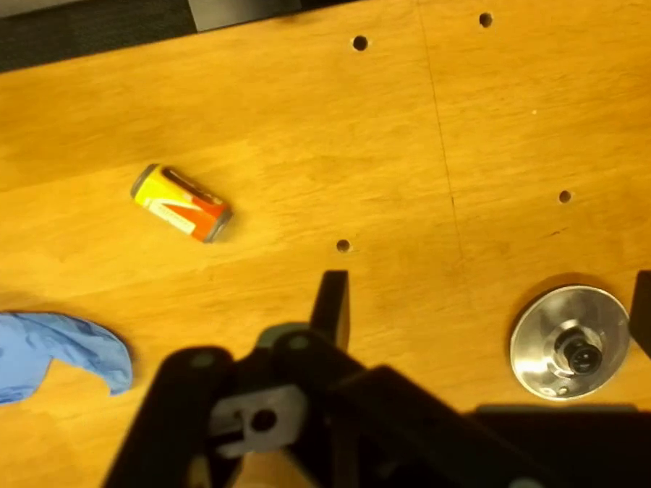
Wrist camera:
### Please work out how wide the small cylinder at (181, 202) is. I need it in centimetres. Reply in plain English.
About 2.8 cm, judging by the image.

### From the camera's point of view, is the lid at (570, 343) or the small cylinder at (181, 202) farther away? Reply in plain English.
The lid sits farther back.

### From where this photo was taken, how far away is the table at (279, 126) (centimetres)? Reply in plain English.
Somewhere near 34.2 cm.

